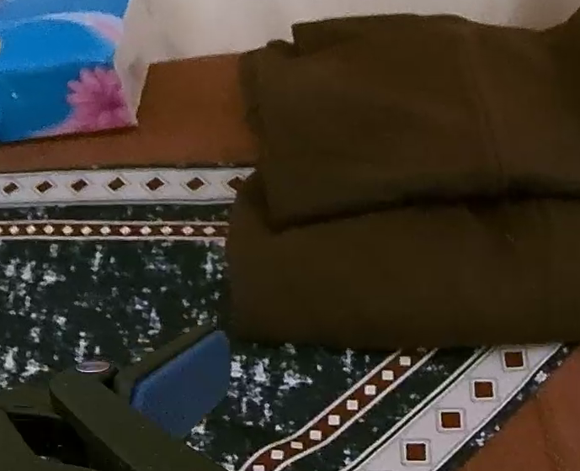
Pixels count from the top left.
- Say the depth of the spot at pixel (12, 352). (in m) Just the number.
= 0.282
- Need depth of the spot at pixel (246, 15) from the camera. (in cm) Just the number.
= 35.6
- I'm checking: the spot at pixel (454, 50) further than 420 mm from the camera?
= No.
